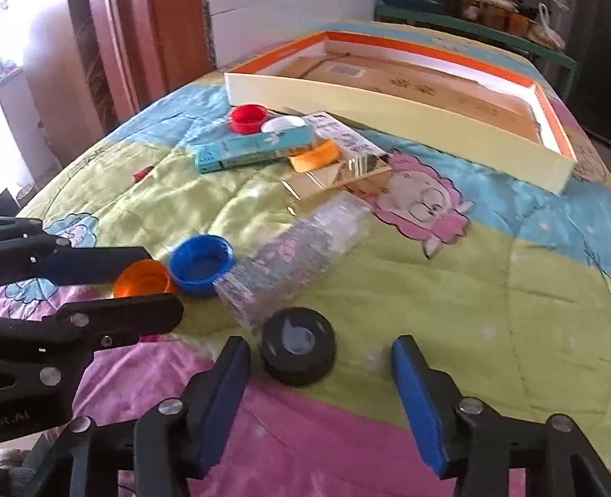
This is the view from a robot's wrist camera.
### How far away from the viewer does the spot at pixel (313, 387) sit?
11.3 centimetres

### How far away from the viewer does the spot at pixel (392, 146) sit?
22.0 centimetres

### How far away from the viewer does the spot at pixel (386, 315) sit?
13.3 centimetres

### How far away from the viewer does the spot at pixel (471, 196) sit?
18.5 centimetres

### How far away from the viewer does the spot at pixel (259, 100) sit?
26.2 centimetres

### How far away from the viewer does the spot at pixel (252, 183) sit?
19.7 centimetres

